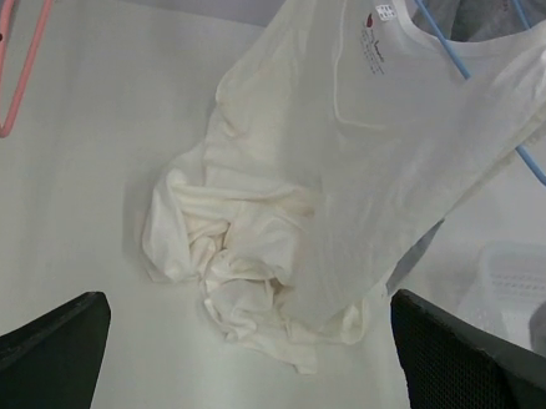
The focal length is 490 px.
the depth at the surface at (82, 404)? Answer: 12.2 cm
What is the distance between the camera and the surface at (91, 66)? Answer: 64.8 cm
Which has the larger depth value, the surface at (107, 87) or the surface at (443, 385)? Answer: the surface at (107, 87)
